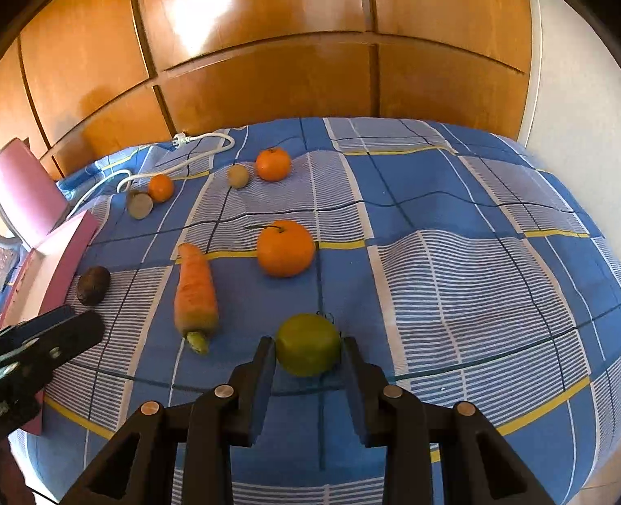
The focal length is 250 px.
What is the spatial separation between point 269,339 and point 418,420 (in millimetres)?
75

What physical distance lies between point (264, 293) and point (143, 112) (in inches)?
18.35

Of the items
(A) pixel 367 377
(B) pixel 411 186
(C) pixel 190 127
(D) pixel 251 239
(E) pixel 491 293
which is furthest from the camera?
(C) pixel 190 127

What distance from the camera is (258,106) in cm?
38.9

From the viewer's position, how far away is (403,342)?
122 millimetres

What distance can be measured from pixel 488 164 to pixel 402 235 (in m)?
0.228

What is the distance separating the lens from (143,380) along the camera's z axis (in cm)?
12.2

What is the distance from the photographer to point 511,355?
108mm

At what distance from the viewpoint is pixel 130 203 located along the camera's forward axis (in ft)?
0.779

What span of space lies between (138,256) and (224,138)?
240 millimetres

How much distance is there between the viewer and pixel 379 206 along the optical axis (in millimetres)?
216

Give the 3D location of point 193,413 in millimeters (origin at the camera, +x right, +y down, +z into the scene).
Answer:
(-36, 48, 59)

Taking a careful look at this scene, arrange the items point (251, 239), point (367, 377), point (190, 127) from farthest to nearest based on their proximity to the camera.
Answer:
point (190, 127) → point (251, 239) → point (367, 377)

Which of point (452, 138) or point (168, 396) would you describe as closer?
point (168, 396)

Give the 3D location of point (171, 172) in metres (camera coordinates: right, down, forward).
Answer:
(-0.180, -0.108, 0.280)

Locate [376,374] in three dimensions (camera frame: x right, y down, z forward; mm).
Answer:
(25, 46, 84)

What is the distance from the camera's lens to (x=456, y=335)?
0.404 ft

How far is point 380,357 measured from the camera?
4.61 inches

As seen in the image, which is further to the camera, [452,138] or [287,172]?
[452,138]

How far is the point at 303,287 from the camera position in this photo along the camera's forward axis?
0.543ft

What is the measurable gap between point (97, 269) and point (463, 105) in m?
0.632

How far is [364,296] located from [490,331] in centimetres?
8.7
